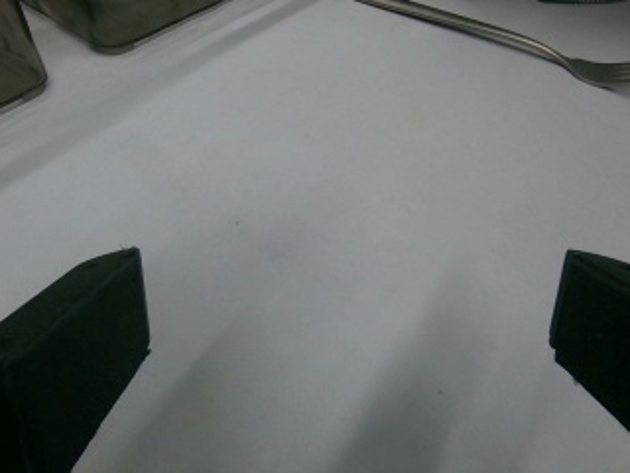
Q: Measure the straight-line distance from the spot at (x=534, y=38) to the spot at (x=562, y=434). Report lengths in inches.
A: Just about 9.0 inches.
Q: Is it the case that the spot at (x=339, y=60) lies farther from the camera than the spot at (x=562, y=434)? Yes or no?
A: yes
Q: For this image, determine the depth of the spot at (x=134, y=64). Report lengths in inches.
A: It's about 7.2 inches away.
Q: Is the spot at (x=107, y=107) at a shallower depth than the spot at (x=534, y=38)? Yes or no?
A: yes
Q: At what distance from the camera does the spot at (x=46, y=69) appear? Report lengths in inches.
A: 6.8 inches.
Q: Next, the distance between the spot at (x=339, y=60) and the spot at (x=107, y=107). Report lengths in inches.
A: It's about 4.3 inches.
